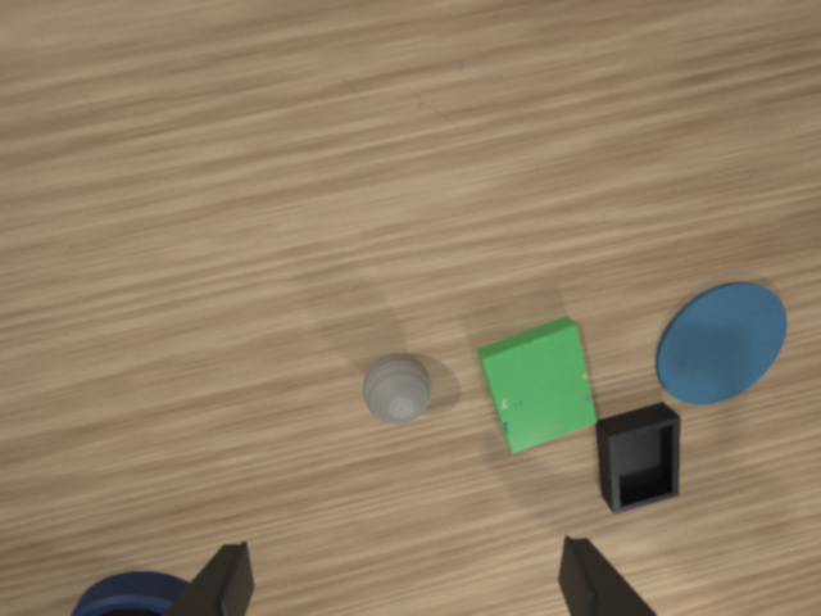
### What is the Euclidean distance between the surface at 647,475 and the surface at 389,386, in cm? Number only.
22.4

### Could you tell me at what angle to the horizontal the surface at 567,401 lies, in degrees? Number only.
0

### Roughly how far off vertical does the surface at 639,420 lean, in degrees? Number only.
1

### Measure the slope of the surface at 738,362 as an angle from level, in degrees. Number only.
0

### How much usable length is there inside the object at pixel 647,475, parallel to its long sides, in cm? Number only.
6.3

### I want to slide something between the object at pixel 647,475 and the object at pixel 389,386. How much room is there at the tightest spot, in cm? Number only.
12.9

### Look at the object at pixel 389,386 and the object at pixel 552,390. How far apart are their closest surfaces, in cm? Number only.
3.2

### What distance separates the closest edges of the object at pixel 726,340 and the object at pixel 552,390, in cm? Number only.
5.1

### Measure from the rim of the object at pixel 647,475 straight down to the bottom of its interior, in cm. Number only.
1.2

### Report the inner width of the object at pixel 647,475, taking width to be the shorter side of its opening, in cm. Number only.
4.0

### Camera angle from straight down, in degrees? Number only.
23

